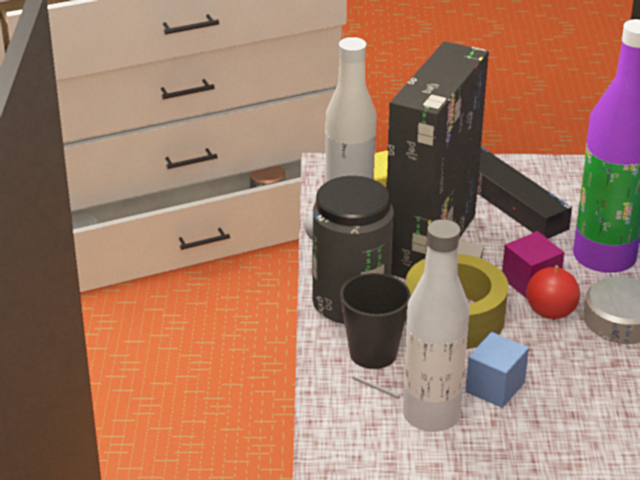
In this picture, how far from the camera is pixel (491,133)? Measure in cm. Round it. Spell it out.

three hundred thirty-eight centimetres

depth from camera for the block located at (496,370)
Measure in cm. Round it. Spell it out.

one hundred forty-eight centimetres

Next, the distance between the box located at (435,149) and pixel (472,214). Measure in cm. Round it. Spell it out.

twenty-three centimetres

depth of pixel (459,384)
Measure in cm. Round it. Spell it out.

one hundred forty-five centimetres

how far the cup located at (374,331) from the block located at (496,370)
Measure in cm. Round it. Spell it out.

thirteen centimetres

